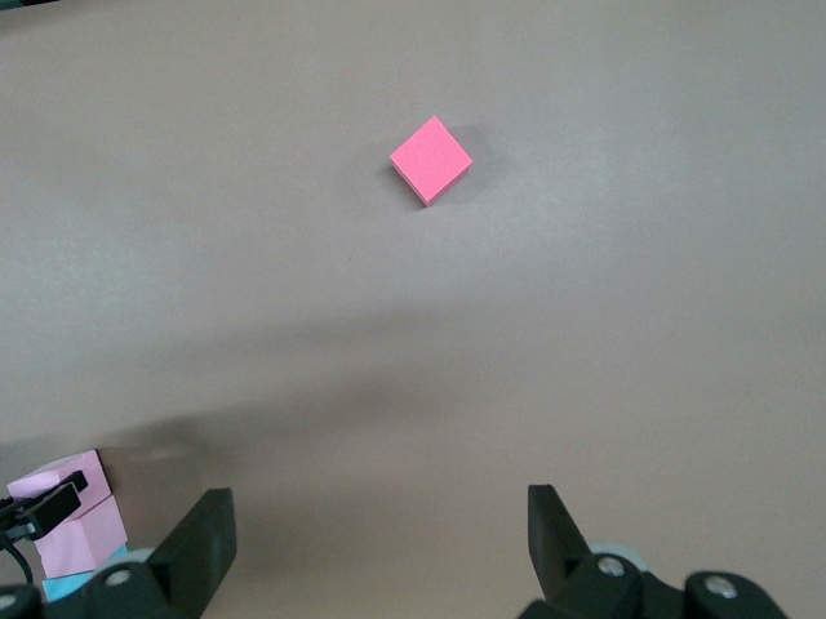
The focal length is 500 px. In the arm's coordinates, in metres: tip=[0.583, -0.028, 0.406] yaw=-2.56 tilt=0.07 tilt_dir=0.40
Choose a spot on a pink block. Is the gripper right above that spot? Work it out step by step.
Pink block: pixel (431, 160)
Where the gripper would land: (428, 326)
Gap right in the picture ≈ 0.006 m
Gap up in the picture ≈ 0.173 m
Picture right, in the arm's axes = (cos(yaw), sin(yaw)) = (cos(-2.56), sin(-2.56)) = (-0.836, -0.549)
Picture up, in the arm's axes = (-sin(yaw), cos(yaw)) = (0.549, -0.836)
Move = gap right · picture right + gap up · picture up = 0.006 · (-0.836, -0.549) + 0.173 · (0.549, -0.836) = (0.090, -0.148) m
Target = tip + move = (0.583, -0.028) + (0.090, -0.148) = (0.673, -0.176) m
Length of the move = √(0.090² + (-0.148)²) = 0.173 m
Lined up (within 0.02 m)? 0.173 ≥ 0.02, so no
